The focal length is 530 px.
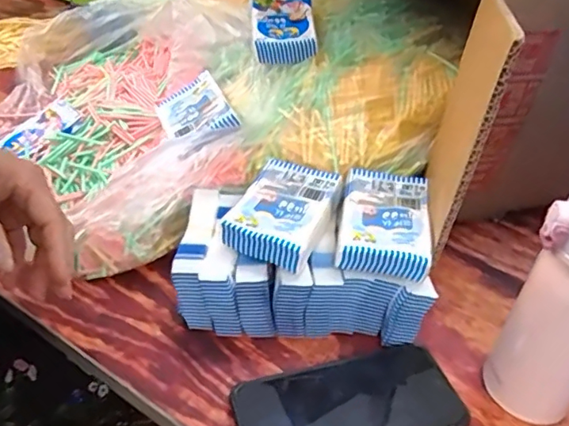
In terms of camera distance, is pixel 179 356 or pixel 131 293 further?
pixel 131 293

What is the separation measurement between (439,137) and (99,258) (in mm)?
320

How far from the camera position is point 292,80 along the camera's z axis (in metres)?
0.547

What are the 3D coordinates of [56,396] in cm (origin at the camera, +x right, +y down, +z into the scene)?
(-21.4, 17.3, 50.2)

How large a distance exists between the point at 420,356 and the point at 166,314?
0.739ft

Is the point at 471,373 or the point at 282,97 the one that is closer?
the point at 471,373

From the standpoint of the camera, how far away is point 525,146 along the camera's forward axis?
0.538m

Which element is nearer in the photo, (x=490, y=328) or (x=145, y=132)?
(x=490, y=328)

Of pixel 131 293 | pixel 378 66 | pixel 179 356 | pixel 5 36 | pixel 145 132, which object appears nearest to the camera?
pixel 179 356

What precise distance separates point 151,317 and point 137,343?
0.028m

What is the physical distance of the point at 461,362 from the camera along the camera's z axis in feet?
1.449

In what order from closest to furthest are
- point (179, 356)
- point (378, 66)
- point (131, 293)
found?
point (179, 356), point (131, 293), point (378, 66)

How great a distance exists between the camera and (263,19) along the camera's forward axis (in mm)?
606

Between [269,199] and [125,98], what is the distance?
30.2 centimetres

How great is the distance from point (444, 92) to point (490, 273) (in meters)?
0.184

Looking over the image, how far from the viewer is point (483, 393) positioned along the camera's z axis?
42.0 cm

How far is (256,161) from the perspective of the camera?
0.497 metres

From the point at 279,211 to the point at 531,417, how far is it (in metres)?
0.245

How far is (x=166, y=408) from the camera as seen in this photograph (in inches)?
15.36

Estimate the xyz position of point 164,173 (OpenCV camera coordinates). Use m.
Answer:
(-0.100, -0.033, 0.443)

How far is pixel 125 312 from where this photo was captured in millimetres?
455

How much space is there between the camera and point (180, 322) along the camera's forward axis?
0.451m

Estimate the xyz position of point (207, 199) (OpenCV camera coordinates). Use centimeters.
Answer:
(-6.9, -1.2, 47.7)
